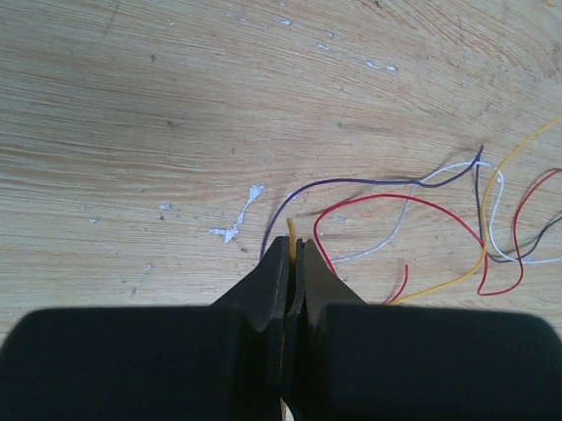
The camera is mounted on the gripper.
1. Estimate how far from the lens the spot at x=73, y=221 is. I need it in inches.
~7.6in
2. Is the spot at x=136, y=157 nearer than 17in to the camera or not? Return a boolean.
true
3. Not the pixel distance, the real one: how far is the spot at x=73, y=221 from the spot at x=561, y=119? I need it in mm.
~390mm
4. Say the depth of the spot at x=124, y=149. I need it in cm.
~19.6cm
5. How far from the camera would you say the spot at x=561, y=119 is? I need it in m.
~0.330m
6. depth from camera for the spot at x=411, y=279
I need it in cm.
~28.7cm
